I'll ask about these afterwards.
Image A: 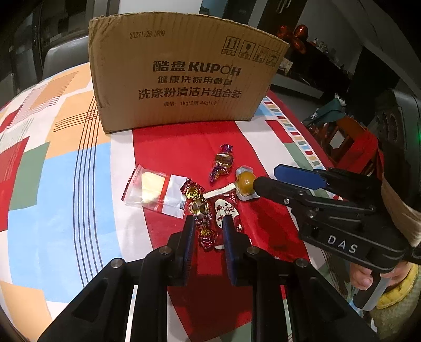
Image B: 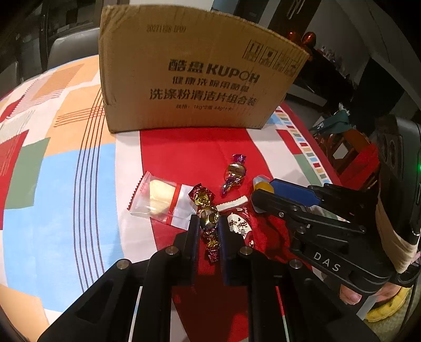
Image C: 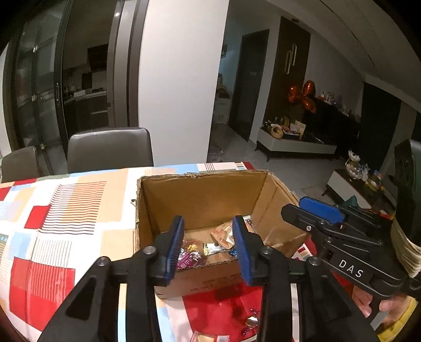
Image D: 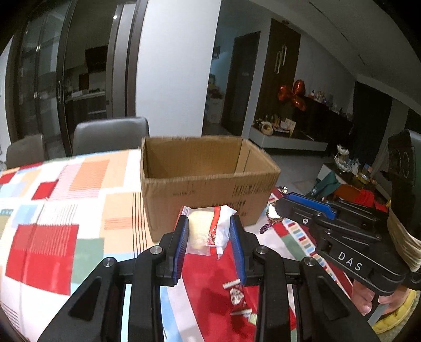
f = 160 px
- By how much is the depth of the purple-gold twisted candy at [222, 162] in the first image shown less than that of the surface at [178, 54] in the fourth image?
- 80.1cm
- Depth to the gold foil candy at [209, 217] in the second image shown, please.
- 12.6cm
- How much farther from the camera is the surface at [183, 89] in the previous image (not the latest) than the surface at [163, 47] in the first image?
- 96.4cm
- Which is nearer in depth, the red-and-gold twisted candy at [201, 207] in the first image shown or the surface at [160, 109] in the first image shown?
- the red-and-gold twisted candy at [201, 207] in the first image shown
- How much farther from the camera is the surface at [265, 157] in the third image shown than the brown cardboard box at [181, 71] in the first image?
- 224.1cm
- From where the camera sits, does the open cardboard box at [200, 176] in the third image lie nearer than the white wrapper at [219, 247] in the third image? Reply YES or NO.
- YES
